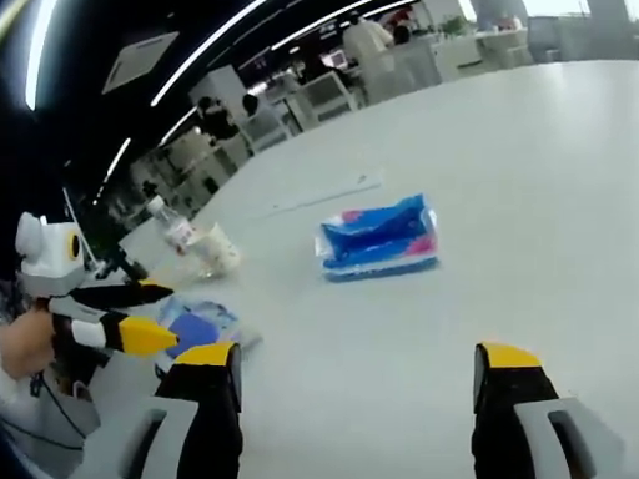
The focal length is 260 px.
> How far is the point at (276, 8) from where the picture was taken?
12.3ft
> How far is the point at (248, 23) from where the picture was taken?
12.7ft
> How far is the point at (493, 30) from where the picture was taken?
6.1ft
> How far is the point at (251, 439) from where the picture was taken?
0.6ft
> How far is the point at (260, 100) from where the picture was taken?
9.5ft
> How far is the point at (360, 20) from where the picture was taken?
6.2ft
